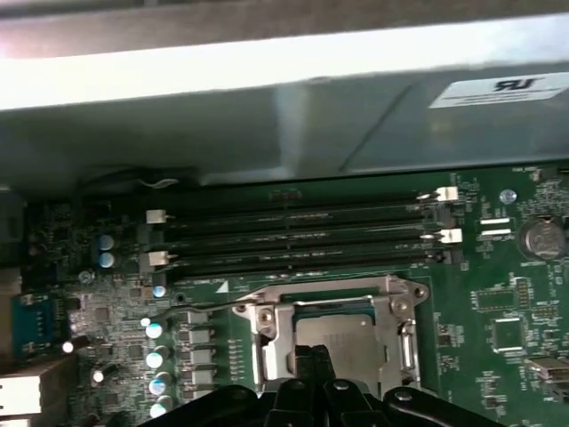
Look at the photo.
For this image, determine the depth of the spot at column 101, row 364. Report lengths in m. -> 0.185 metres
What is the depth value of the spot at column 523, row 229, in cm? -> 18.4 centimetres
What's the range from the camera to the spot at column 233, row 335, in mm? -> 185 millimetres
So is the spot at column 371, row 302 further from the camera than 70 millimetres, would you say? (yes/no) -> Yes
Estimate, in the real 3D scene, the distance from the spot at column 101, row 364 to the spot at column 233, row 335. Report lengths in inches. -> 2.8 inches
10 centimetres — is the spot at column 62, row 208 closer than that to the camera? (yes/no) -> No
